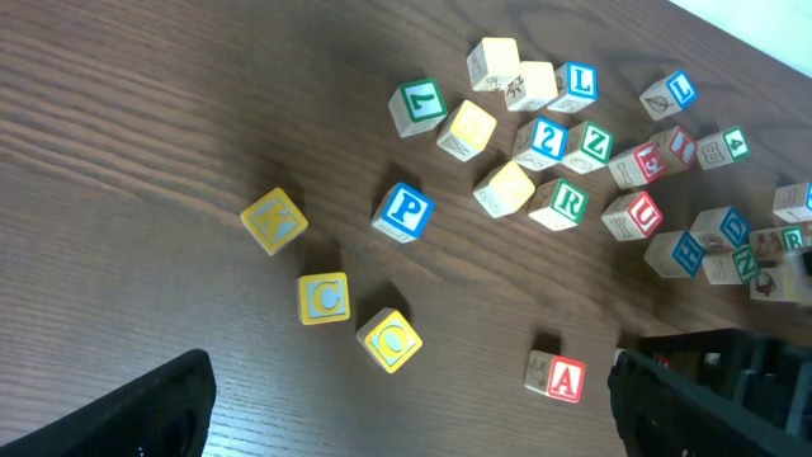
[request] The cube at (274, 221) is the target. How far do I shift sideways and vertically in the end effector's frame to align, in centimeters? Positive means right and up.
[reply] [-8.2, -3.5]
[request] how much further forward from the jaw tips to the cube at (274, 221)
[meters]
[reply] 0.159
